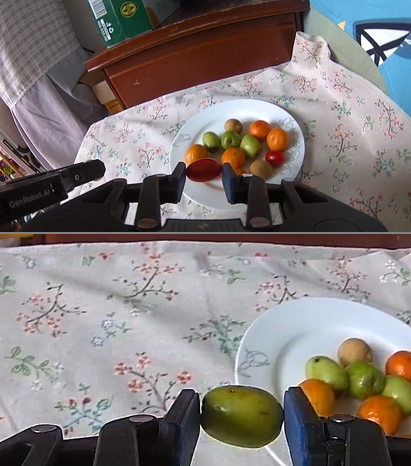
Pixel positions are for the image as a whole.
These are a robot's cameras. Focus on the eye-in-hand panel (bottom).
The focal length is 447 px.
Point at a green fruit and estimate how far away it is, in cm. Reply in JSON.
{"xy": [242, 416], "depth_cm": 13.6}
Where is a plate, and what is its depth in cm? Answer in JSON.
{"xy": [305, 321], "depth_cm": 37.6}
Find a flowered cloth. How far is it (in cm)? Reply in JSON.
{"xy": [36, 333], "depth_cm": 31.0}
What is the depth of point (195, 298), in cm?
38.0
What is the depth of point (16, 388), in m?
0.269
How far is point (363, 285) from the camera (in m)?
0.459
